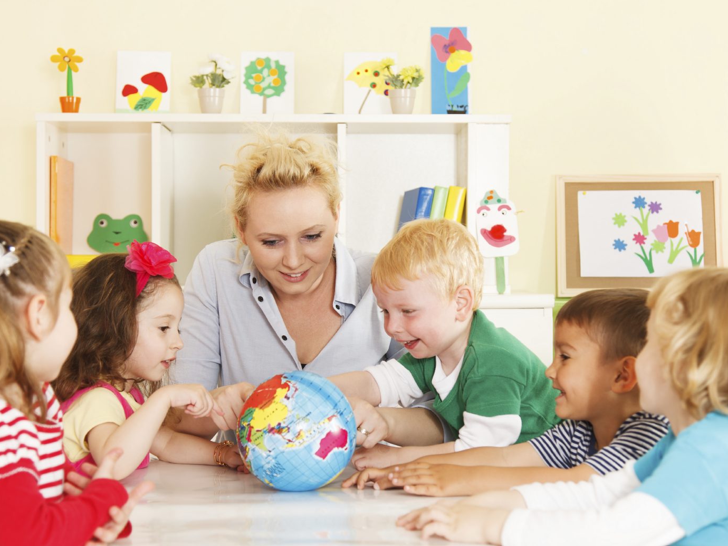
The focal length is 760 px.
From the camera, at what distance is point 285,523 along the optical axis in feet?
3.87

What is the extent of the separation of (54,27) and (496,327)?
2555mm

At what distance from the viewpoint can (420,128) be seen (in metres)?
3.30

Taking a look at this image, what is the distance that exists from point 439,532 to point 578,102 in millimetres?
2742

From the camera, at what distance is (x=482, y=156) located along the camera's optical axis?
10.4ft

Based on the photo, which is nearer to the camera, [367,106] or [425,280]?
[425,280]

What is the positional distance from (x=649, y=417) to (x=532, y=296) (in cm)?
165

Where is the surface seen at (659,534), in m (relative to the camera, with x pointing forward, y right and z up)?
(1.01, 0.39, -0.34)

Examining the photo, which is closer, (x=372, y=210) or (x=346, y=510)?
(x=346, y=510)

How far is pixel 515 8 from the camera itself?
3.40 m

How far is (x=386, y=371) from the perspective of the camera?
6.07ft

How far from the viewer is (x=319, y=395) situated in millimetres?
1340

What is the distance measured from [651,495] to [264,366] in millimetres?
1278

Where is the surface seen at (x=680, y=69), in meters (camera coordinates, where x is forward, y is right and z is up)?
(3.47, 1.42, 0.91)

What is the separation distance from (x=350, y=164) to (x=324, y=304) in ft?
4.46

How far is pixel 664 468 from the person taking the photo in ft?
3.39

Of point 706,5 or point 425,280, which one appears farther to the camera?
point 706,5

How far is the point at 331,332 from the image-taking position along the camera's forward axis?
2134 mm

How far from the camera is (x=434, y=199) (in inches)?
126

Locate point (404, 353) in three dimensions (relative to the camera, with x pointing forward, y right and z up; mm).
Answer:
(2038, 107, -213)

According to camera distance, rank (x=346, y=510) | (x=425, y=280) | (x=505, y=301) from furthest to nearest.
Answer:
(x=505, y=301), (x=425, y=280), (x=346, y=510)

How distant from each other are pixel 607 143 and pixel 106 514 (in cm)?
295

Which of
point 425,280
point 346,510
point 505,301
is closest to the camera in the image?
point 346,510
